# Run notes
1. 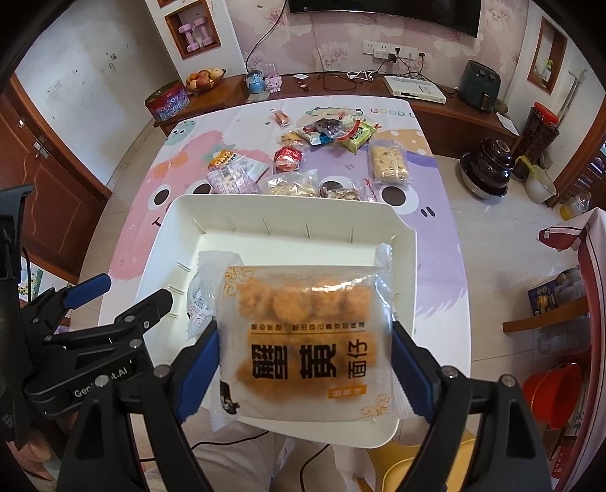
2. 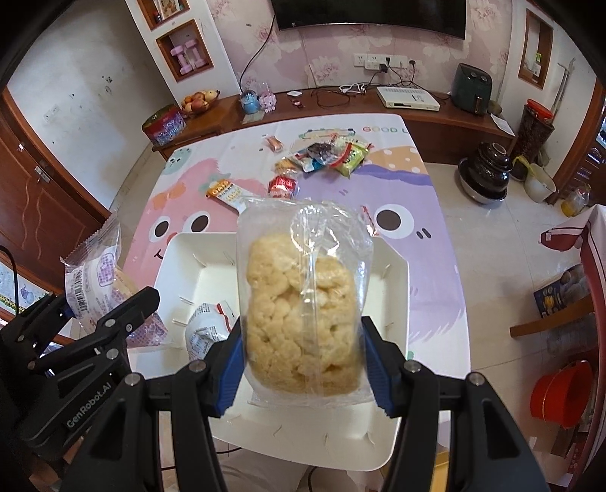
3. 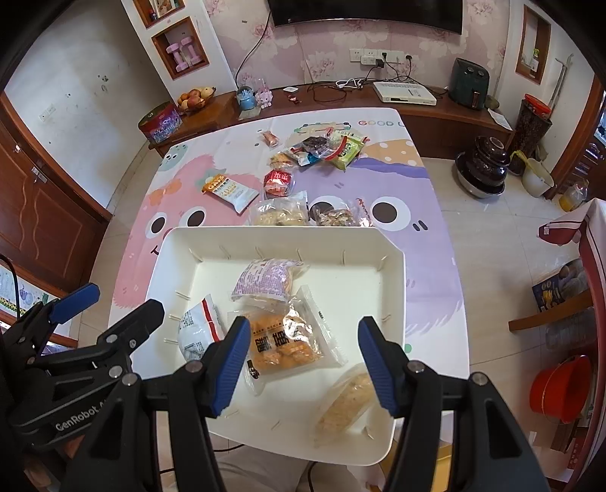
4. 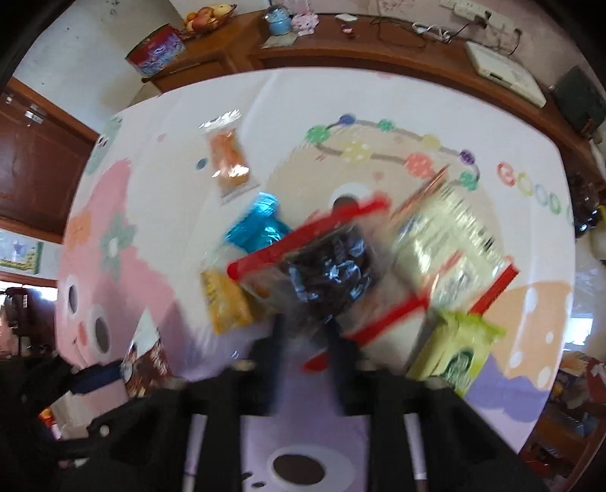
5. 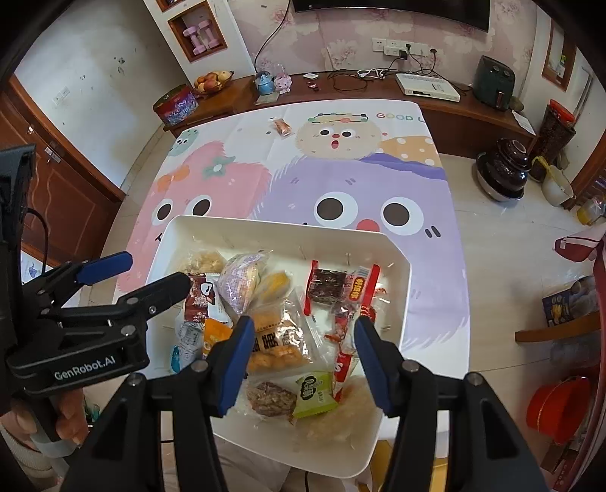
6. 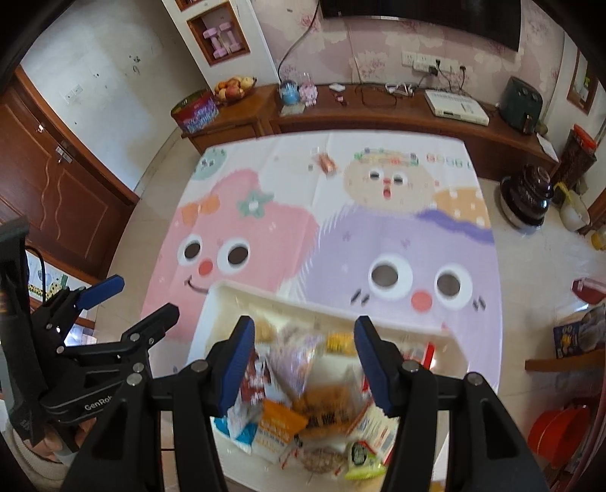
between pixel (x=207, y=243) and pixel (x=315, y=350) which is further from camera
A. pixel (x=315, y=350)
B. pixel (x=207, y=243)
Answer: B
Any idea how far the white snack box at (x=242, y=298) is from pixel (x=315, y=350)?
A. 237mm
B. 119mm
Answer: B
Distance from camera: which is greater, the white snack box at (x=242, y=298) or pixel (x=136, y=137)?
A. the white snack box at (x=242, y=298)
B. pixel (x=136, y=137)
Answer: B
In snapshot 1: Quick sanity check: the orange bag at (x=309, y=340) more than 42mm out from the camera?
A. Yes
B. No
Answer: A
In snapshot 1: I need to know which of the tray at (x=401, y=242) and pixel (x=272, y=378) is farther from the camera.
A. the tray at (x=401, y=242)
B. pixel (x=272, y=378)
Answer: A
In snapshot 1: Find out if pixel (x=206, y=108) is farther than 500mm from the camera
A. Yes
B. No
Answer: A
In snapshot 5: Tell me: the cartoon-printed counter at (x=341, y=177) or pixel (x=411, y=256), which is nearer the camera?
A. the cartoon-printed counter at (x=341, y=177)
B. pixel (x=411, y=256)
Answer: B
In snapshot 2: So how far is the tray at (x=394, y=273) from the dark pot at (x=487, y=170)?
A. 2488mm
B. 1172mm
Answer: B
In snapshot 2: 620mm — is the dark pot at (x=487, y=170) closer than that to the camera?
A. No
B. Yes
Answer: A
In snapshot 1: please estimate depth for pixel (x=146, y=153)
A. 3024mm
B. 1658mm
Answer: B
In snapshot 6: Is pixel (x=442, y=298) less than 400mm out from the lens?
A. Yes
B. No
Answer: A
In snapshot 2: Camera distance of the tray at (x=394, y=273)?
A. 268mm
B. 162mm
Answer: A
